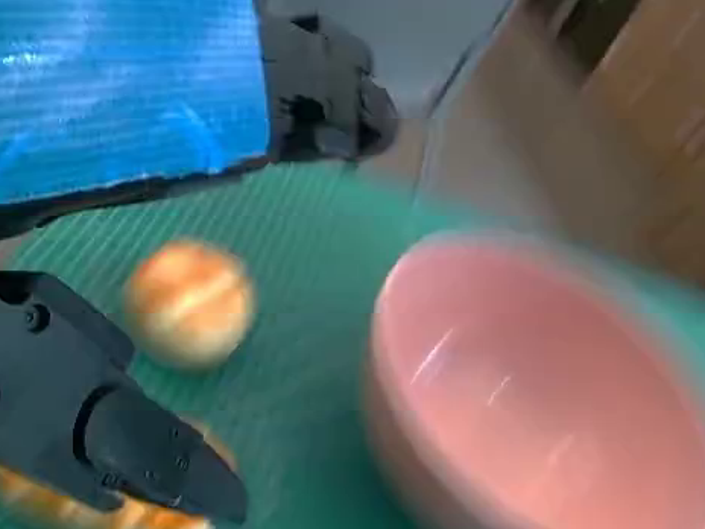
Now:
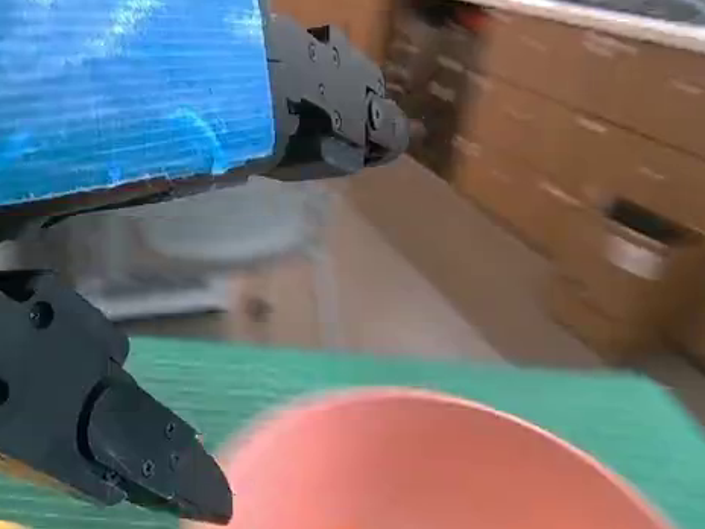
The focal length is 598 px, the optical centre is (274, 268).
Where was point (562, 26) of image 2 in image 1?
out of view
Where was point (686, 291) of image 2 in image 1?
out of view
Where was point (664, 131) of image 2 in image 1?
out of view
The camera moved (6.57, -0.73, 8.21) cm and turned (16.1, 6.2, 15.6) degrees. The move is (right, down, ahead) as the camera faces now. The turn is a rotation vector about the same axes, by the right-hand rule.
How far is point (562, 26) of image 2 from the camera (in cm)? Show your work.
Same point in image 1: out of view, so can't triangulate
Estimated depth ≈ 215.9 cm
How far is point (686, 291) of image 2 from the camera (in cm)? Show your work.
Same point in image 1: out of view, so can't triangulate
Estimated depth ≈ 172.2 cm
